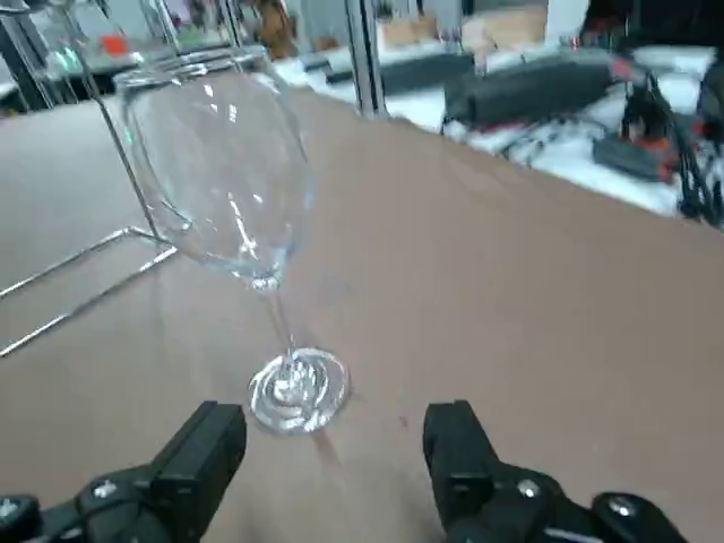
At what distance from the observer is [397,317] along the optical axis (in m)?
0.335

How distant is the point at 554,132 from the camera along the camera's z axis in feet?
2.046

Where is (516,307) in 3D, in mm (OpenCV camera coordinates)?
(112, 23, 325)

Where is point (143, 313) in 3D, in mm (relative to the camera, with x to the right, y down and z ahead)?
(-199, 34, 390)

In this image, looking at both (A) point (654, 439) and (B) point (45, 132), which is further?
(B) point (45, 132)

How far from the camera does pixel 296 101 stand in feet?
3.578

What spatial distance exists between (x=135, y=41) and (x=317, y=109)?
4671 mm

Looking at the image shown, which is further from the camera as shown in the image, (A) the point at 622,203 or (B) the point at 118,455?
(A) the point at 622,203

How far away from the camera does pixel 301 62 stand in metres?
1.689

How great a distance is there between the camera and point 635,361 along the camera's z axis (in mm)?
267

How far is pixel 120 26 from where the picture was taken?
471.9 centimetres

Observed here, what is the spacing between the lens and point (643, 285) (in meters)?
0.323

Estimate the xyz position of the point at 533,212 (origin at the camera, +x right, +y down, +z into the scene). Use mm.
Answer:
(169, -65, 439)

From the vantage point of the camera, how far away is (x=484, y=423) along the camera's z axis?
0.809 ft

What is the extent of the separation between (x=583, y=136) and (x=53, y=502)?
679mm

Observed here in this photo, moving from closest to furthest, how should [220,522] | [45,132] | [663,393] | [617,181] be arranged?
[220,522]
[663,393]
[617,181]
[45,132]

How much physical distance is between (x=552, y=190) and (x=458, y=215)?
0.363ft

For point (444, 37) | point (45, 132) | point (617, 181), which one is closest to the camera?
point (617, 181)

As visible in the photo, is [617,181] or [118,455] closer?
[118,455]

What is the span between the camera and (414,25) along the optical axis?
5.158 feet

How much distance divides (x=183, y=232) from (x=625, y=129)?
0.513 metres

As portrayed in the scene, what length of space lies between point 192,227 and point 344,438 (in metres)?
0.145

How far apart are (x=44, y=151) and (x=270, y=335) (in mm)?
1042
